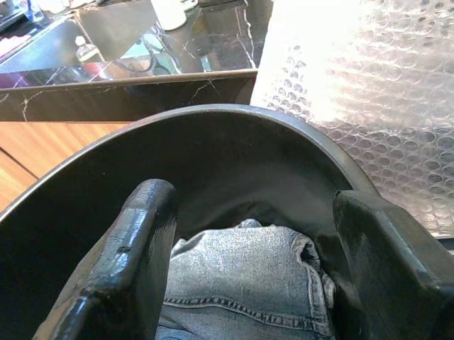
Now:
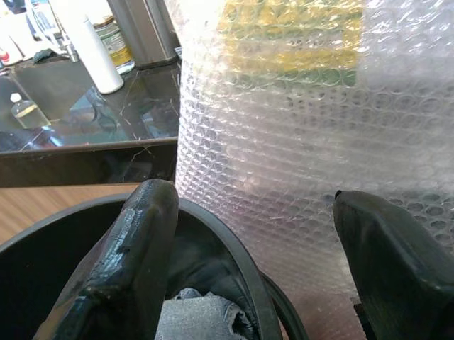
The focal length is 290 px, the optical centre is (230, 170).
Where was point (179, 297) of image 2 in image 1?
[240, 226]
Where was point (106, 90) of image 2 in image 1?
[170, 26]
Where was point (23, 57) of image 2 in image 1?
[87, 1]
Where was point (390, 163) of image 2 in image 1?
out of view
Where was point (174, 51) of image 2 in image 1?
out of view
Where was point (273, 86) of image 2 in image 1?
out of view
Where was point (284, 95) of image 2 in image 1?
out of view
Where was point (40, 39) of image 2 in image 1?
out of view
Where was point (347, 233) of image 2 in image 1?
on the gripper
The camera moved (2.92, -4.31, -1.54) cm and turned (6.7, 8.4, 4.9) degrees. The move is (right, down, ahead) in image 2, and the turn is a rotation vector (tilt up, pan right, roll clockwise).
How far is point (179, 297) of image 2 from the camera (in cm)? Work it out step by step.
In image 1: (240, 226)
Lens distortion: small
Corrected for the turn = (240, 226) rotated by (-6.7, -8.4, -4.9) degrees = (203, 263)
Disparity in y = 263 - 297 = -34 px
Pixels from centre = 263 - 170 = 93 px
Depth = (focal length * move down - pixels from centre * move ahead) / disparity = (290 * (-4.31) - 93 * (-1.54)) / (-34) = (-1249.9 - (-143.22)) / (-34) = -1106.68 / (-34) = 32.5 cm
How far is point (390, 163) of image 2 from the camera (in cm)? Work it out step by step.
In image 1: out of view, so can't triangulate
Depth by eye: about 16.6 cm
